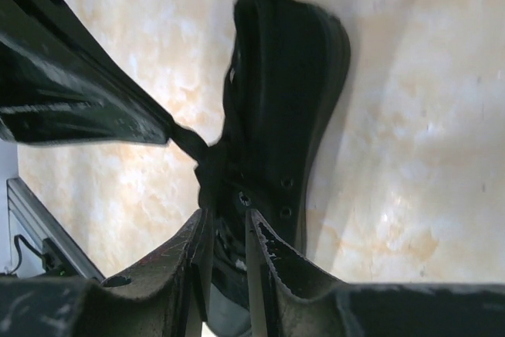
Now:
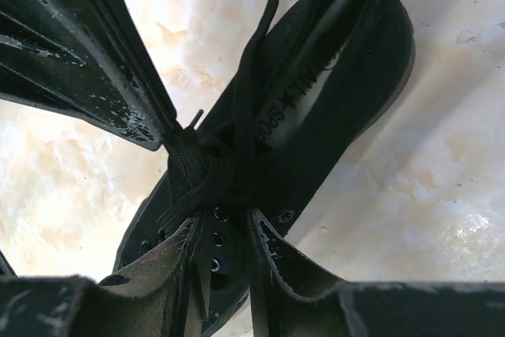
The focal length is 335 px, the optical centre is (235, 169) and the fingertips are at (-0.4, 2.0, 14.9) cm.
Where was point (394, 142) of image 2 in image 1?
[363, 102]
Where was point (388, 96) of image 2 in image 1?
[327, 71]
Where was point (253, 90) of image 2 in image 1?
[232, 102]
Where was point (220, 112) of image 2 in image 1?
[225, 127]
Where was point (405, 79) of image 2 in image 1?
[344, 53]
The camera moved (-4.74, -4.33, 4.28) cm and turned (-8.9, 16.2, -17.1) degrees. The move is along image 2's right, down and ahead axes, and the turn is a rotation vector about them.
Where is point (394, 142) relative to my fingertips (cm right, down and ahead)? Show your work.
Match in image 1: (363, 102)
Lens distortion: small
With the camera's turn undone = (363, 102) rotated by (8.9, -16.2, 17.1) degrees = (287, 79)
Shift in x = 287 - 394 = -107 px
Pixels from centre = 287 - 235 = 52 px
Depth = (focal length * move right - pixels from centre * move ahead) / shift = (335 * (-4.74) - 52 * 4.28) / (-107) = (-1587.9 - 222.56) / (-107) = -1810.46 / (-107) = 16.9 cm
Right of the camera = (x - centre x) * depth / focal length = (394 - 235) * 16.9 / 335 = 8.0 cm
Down from the camera = (y - centre y) * depth / focal length = (142 - 169) * 16.9 / 335 = -1.4 cm
From the fingertips = (right, down, depth) - fingertips = (8.0, -1.4, 16.9) - (-0.4, 2.0, 14.9) = (8.4, -3.4, 2.0) cm
Between the fingers? no
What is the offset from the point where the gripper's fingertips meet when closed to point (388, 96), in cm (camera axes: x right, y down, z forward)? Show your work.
Match in image 1: (327, 71)
Lens distortion: small
With the camera's turn undone = (327, 71) rotated by (8.9, -16.2, 17.1) degrees = (266, 37)
Shift in x = 266 - 388 = -122 px
Pixels from centre = 266 - 235 = 31 px
Depth = (focal length * move right - pixels from centre * move ahead) / shift = (335 * (-4.74) - 31 * 4.28) / (-122) = (-1587.9 - 132.68) / (-122) = -1720.58 / (-122) = 14.1 cm
Right of the camera = (x - centre x) * depth / focal length = (388 - 235) * 14.1 / 335 = 6.4 cm
Down from the camera = (y - centre y) * depth / focal length = (96 - 169) * 14.1 / 335 = -3.1 cm
From the fingertips = (right, down, depth) - fingertips = (6.4, -3.1, 14.1) - (-0.4, 2.0, 14.9) = (6.8, -5.1, -0.8) cm
Between the fingers? no
